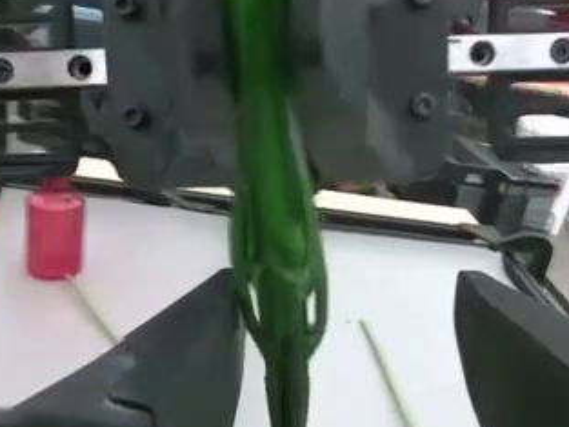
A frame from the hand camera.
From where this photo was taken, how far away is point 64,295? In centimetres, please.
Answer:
Its depth is about 62.5 centimetres.
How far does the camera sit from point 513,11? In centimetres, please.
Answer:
I'd say 14.8 centimetres.
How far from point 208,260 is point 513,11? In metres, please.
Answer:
Estimated: 0.604 metres.
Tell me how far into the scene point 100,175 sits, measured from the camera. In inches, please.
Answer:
33.4 inches, roughly.
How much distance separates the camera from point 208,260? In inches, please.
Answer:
It's about 28.4 inches away.
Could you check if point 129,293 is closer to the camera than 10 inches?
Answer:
no
